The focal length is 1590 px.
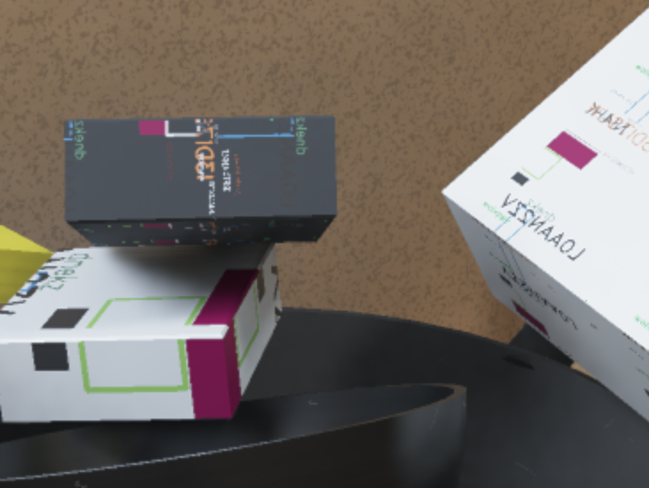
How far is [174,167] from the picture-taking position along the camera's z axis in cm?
42.6

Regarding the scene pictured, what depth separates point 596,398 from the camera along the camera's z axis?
20.61 inches

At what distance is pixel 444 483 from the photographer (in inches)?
14.50

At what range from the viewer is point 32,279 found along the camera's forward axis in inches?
19.46

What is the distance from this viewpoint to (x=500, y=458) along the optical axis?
1.757 feet

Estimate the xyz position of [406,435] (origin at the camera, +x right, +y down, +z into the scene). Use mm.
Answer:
(18, 42, 351)

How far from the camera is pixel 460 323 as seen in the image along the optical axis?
777 millimetres

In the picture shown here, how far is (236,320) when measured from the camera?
0.453m

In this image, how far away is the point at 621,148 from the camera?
48.5 cm

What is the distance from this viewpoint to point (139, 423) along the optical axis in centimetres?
46.2
